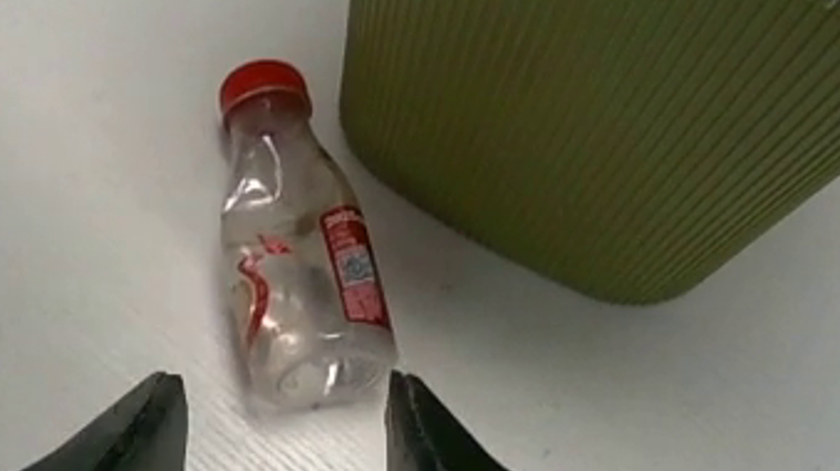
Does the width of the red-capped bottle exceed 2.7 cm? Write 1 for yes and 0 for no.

1

